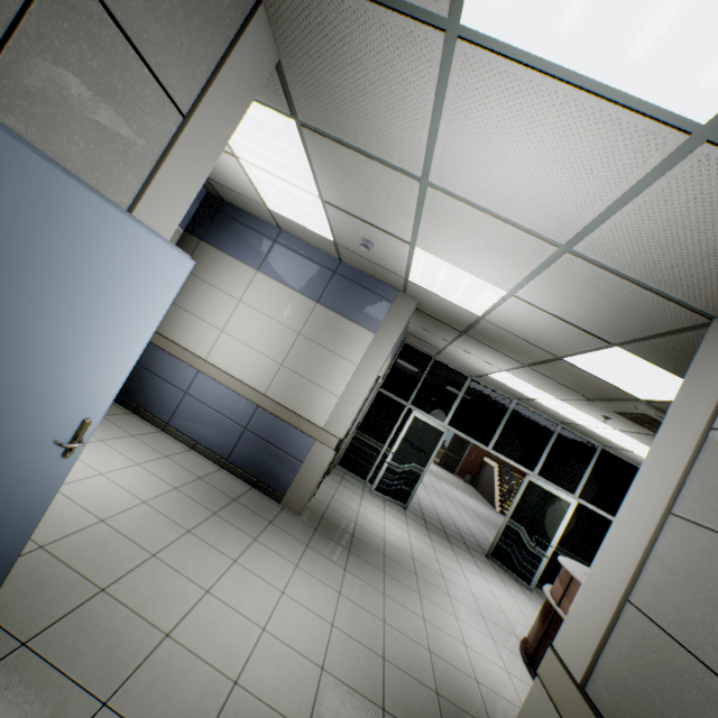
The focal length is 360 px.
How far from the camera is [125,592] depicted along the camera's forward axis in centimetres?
231

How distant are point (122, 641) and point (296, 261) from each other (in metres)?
4.32

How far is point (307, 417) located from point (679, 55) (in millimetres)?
4478

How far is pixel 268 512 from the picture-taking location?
4387 mm

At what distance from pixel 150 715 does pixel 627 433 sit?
261 inches

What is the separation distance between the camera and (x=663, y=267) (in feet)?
6.52

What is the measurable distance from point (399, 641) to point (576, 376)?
138 inches

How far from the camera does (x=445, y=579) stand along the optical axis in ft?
17.5

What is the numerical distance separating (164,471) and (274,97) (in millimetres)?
3755

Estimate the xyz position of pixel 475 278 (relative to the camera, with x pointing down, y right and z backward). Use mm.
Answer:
(-750, 1086, -3357)

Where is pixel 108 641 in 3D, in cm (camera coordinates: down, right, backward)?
(156, -138, -198)

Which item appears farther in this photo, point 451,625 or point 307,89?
point 451,625

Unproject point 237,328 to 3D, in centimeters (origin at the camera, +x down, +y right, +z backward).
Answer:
(-44, -172, -509)

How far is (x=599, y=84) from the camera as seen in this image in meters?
1.32

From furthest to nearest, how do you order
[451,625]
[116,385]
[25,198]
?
[451,625], [116,385], [25,198]

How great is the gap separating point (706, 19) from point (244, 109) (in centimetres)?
192

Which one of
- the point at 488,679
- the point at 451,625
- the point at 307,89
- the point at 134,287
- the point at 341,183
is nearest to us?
the point at 134,287

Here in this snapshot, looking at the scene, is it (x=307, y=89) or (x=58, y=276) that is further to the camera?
(x=307, y=89)

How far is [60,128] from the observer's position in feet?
4.18

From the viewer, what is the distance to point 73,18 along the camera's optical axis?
1.16 meters

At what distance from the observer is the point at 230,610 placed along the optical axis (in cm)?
263

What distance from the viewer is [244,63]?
1.82 metres

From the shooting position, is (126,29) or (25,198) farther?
(126,29)
